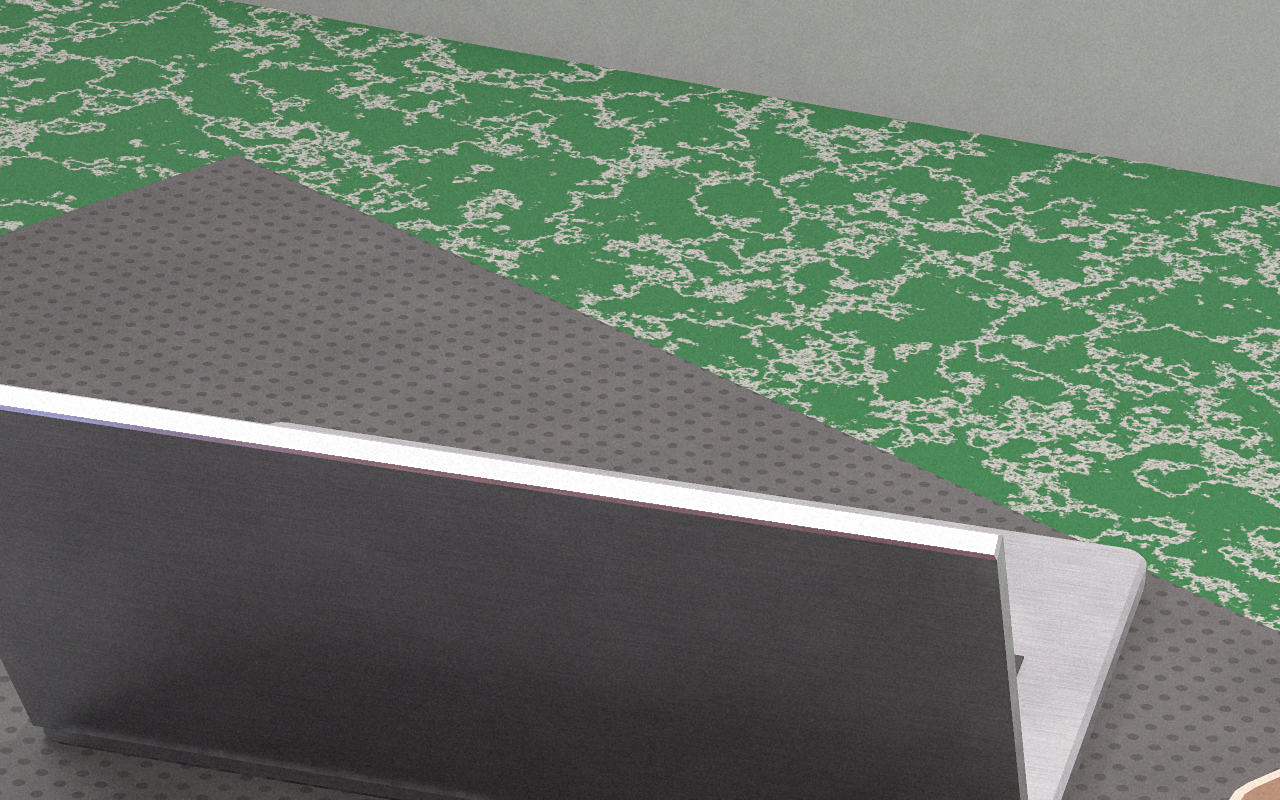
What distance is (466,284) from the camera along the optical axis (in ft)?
5.605

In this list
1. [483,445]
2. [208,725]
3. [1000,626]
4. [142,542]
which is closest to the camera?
[1000,626]

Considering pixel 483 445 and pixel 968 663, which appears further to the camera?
pixel 483 445

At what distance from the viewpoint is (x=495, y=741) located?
1320 millimetres

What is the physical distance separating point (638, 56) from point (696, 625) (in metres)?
2.763

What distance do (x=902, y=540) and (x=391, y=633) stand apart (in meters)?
0.183

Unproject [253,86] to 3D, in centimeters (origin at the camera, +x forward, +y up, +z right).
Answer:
(392.1, 27.6, -34.1)

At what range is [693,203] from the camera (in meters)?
3.718

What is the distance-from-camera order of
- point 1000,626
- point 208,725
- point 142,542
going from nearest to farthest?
1. point 1000,626
2. point 142,542
3. point 208,725

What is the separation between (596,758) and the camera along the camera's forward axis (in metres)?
1.313

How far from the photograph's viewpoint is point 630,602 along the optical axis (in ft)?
4.021

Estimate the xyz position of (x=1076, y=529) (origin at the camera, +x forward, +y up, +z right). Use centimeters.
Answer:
(321.4, -9.4, 31.5)

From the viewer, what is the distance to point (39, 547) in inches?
50.59

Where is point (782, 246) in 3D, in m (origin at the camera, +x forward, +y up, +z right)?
(3.644, 0.126, 0.117)

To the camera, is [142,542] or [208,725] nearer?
[142,542]

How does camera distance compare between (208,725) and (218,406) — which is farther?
(218,406)

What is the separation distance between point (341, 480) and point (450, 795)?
18.4 cm

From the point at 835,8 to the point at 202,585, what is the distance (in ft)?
8.656

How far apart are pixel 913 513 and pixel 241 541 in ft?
1.190

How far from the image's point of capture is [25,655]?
1.349m

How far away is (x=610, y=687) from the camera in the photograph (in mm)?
1272

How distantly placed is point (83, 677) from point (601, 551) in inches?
8.69

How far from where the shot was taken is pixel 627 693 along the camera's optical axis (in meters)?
1.273
